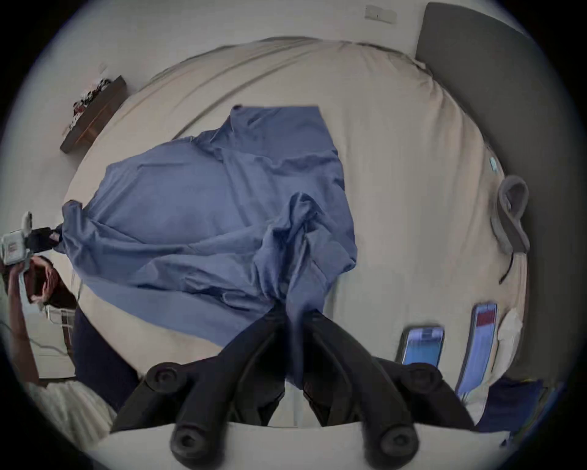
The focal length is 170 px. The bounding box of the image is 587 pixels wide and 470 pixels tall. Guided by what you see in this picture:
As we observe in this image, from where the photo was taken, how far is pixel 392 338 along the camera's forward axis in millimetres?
161

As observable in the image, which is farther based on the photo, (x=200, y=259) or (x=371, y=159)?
(x=371, y=159)

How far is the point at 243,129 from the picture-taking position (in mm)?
243

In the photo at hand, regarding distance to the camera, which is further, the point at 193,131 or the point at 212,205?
the point at 193,131

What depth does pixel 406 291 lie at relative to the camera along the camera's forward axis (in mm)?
176

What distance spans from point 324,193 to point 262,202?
74 millimetres

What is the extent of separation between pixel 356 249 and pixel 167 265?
22.9 cm

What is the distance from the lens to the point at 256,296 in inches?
6.37

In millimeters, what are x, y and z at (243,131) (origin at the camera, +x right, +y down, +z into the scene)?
(-81, -169, 242)

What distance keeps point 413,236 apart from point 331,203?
120 millimetres

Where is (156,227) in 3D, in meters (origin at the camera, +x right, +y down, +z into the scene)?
(-0.206, -0.012, 0.210)

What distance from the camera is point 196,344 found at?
6.68 inches

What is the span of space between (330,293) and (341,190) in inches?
4.97

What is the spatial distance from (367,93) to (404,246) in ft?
1.23

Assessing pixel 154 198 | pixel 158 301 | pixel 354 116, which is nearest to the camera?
pixel 158 301

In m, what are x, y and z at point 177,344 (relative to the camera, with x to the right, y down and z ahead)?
(-0.157, 0.148, 0.171)

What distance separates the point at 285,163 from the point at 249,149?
0.07 m

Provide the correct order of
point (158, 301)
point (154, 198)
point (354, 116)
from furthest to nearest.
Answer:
point (354, 116) → point (154, 198) → point (158, 301)

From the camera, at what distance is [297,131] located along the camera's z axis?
0.781ft

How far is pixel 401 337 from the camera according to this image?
0.524 ft

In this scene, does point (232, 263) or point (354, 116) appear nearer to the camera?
point (232, 263)

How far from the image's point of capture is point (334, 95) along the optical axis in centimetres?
29.6

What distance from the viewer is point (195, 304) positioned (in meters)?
0.17
